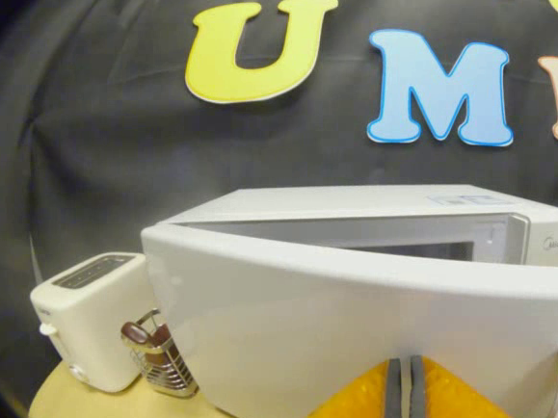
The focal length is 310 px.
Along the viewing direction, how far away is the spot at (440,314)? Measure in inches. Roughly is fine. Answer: 5 inches.
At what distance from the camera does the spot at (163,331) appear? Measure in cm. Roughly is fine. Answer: 38 centimeters.
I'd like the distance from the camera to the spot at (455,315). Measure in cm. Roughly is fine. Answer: 12 centimeters.
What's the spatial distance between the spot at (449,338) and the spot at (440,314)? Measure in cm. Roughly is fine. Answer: 2 centimeters.
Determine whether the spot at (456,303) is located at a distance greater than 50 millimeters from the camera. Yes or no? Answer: Yes.
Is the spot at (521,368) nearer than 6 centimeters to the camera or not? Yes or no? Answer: No.
